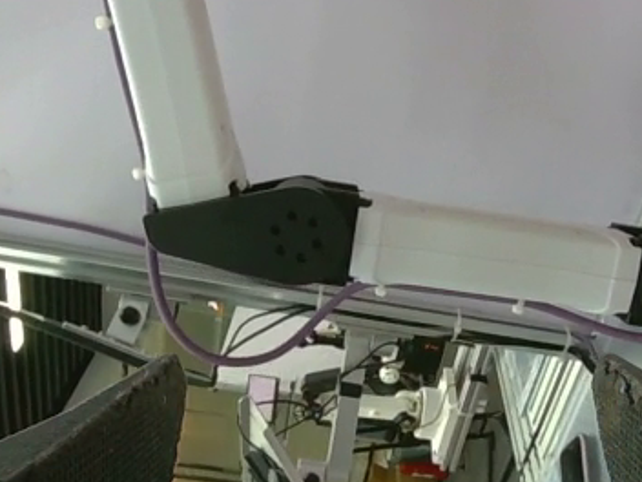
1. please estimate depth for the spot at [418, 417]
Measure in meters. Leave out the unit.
1.497
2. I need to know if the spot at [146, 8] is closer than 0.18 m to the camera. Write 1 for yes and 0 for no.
0
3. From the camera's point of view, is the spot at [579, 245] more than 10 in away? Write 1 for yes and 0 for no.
1
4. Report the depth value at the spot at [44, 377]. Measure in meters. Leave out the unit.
4.403
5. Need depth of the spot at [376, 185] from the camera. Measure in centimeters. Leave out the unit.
81.6
